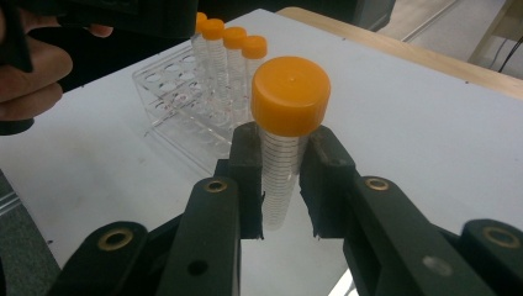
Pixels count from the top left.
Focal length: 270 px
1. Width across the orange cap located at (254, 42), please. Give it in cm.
2.0 cm
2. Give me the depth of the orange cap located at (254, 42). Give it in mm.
212 mm
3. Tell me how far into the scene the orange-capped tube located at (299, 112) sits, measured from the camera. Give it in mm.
68 mm
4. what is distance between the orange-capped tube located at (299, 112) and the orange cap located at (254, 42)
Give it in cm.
16.3 cm
